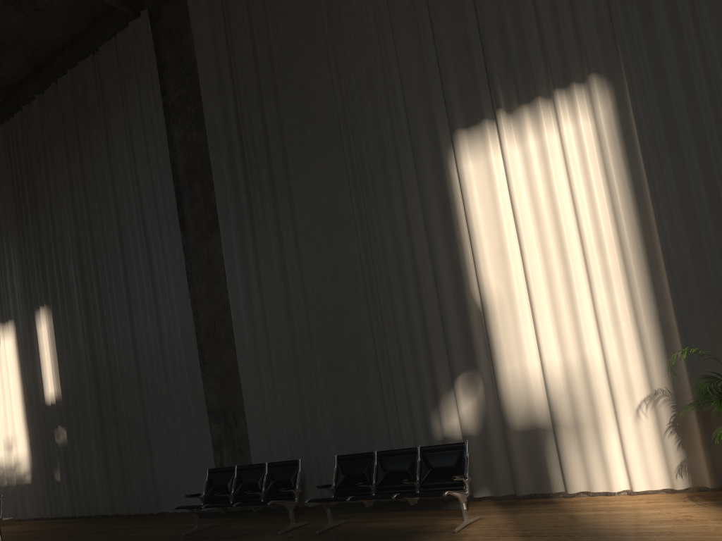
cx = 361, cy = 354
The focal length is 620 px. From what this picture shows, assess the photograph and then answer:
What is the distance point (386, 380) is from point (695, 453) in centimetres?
362

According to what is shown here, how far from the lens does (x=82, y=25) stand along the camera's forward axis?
11.8 m

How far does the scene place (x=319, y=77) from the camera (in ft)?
28.2

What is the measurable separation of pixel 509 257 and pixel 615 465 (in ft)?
8.37

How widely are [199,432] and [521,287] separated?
5.85 metres

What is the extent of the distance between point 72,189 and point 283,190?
18.0 ft

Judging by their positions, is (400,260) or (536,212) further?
(400,260)

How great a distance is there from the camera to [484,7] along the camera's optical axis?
23.5 ft

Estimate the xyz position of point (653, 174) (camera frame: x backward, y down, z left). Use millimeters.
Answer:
(-6244, -1814, -2952)

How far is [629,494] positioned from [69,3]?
1218 cm

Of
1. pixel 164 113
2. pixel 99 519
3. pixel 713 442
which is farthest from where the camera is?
pixel 99 519

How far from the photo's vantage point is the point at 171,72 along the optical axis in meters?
10.6

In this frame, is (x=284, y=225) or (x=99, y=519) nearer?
(x=284, y=225)

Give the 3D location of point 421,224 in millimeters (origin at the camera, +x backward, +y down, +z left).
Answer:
(-7816, -1639, -769)

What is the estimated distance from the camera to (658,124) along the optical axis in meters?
6.21

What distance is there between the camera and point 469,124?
289 inches

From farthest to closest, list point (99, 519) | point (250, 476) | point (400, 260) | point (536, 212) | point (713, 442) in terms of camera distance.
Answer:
point (99, 519) > point (250, 476) > point (400, 260) > point (536, 212) > point (713, 442)

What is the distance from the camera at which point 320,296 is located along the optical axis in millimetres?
8686

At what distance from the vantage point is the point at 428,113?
766cm

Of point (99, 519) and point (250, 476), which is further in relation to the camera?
point (99, 519)

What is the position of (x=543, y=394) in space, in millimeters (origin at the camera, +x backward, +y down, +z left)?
(-6964, 457, -2048)

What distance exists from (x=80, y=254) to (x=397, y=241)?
7.19 metres

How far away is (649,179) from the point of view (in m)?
6.17
